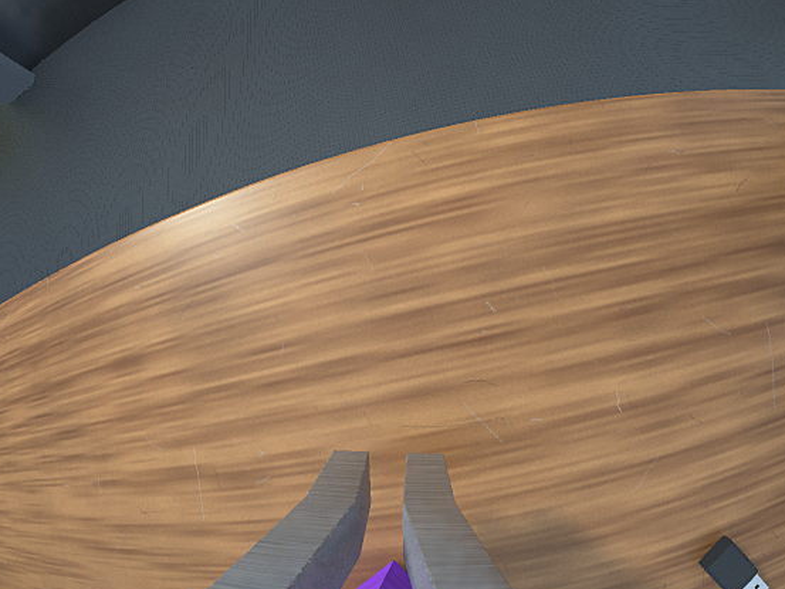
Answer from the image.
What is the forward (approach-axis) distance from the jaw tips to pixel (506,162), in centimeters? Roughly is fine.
5 centimeters more.
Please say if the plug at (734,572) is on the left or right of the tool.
From what I can see, right.
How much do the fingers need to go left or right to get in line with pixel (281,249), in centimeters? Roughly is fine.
4 centimeters left or so.
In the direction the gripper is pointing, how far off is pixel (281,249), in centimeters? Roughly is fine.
Close to 5 centimeters.
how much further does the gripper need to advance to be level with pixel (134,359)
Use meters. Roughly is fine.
Approx. 0.05 meters.
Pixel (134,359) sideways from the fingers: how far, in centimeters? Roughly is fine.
It's 11 centimeters left.
